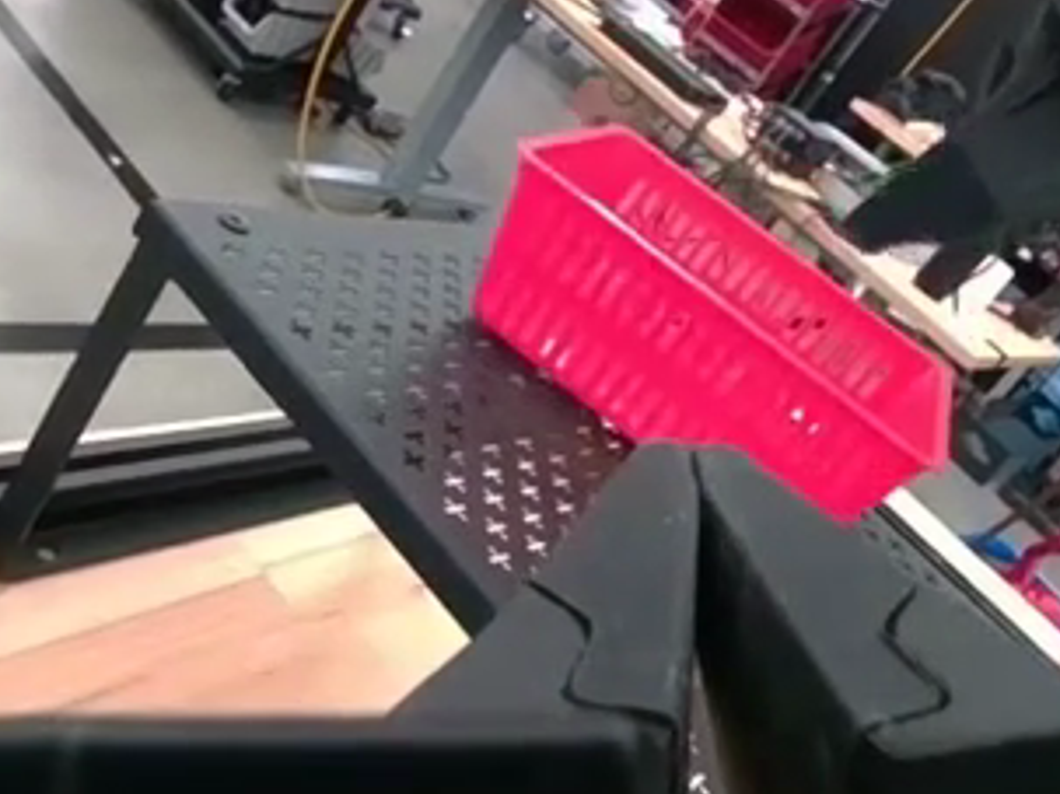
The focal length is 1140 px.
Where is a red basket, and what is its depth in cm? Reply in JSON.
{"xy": [662, 309], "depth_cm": 34.6}
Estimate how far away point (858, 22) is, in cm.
450.0
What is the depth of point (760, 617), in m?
0.077
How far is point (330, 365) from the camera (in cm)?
28.6
